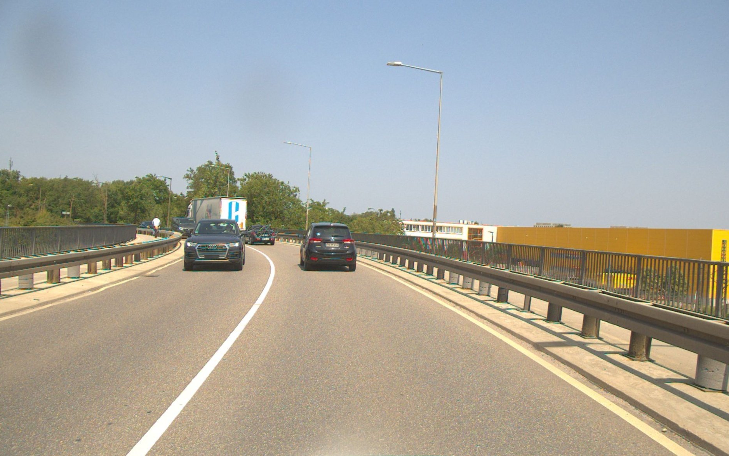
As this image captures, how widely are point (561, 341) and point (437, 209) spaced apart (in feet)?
70.9

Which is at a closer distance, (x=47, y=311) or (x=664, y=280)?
(x=47, y=311)

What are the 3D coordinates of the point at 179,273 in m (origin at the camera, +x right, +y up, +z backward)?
(-5.90, -1.37, -20.06)

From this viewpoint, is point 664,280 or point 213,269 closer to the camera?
point 664,280

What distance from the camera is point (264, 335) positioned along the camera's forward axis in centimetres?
896

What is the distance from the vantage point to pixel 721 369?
5665 millimetres

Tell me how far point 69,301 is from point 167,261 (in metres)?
11.7

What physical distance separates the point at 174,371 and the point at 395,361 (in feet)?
7.94

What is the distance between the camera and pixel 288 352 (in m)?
7.68

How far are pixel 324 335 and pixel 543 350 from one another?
302 centimetres

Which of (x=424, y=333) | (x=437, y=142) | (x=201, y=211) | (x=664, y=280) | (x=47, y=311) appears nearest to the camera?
(x=424, y=333)

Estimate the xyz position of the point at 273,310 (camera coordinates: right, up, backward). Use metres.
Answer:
(-1.65, -1.42, -11.44)

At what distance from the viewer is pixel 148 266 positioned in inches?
831

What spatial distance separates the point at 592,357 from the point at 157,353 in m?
5.13

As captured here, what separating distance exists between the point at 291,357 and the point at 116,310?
17.6 feet

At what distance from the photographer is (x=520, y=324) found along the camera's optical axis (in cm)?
962

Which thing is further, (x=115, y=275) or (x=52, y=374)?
(x=115, y=275)

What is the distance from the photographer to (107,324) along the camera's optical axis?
31.5 ft

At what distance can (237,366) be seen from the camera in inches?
273

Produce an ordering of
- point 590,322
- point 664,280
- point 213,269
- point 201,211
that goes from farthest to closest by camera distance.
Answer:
point 201,211 > point 213,269 > point 664,280 > point 590,322

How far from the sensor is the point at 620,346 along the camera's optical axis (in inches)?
308

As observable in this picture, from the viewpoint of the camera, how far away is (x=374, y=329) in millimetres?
9384

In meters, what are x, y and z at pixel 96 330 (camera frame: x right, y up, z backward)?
(-3.92, -1.42, -9.22)
